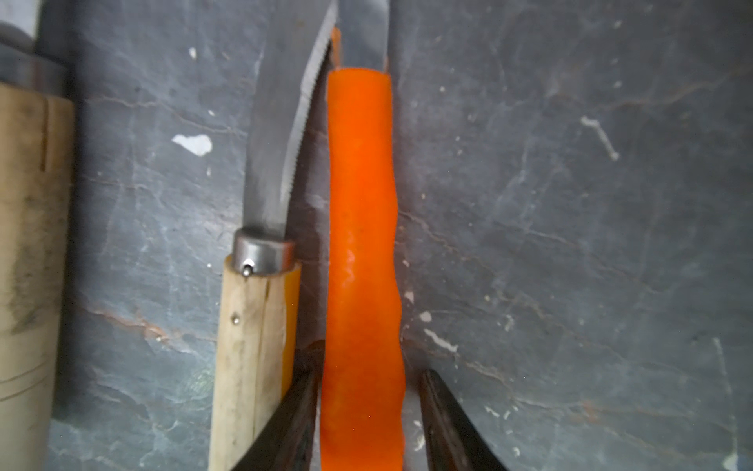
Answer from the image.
The end effector points straight at the wooden-handled sickle at (x=251, y=326) after shifting 0.03 metres left and 0.04 metres up.
From where the picture was taken, the wooden-handled sickle at (x=251, y=326) is about 0.07 metres away.
